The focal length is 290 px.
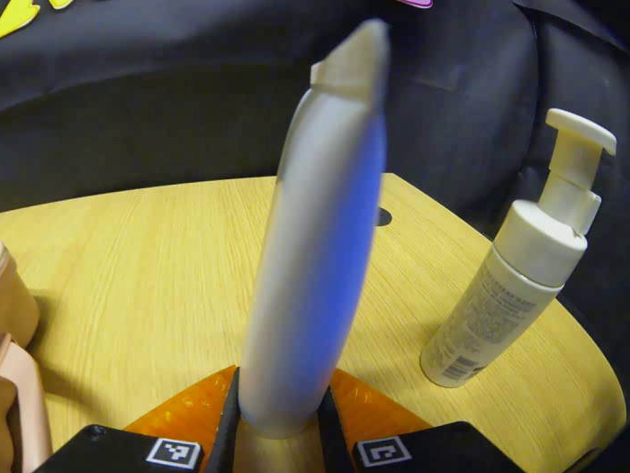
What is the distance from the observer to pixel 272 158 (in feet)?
1.363

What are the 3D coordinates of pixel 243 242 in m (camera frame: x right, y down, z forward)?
(-0.066, 0.006, 0.262)

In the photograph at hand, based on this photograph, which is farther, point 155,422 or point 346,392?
point 346,392

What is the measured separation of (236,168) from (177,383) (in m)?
0.346

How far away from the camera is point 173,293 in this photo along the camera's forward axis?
0.629 ft

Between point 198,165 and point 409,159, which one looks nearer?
point 198,165

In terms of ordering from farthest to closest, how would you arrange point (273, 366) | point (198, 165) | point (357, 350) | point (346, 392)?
point (198, 165) → point (357, 350) → point (346, 392) → point (273, 366)

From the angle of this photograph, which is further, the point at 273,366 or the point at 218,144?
the point at 218,144

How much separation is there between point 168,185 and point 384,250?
1.003 feet

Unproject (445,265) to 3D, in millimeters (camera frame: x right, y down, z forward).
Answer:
(130, 31, 265)

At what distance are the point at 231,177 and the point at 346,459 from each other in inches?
16.16

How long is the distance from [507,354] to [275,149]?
15.88 inches

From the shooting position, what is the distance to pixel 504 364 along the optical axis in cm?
16.2

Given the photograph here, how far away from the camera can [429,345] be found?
16.0 cm

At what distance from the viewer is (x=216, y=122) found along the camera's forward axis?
1.138 ft

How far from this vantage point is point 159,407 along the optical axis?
79 mm

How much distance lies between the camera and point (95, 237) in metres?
0.237

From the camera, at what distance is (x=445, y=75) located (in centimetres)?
39.7

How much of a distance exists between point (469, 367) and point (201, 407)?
138mm

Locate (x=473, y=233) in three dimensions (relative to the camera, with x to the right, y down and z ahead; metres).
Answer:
(0.208, -0.007, 0.336)

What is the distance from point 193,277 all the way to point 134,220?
0.137m

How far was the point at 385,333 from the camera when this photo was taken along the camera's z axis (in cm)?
18.4

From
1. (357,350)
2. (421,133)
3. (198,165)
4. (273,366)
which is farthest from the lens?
(421,133)
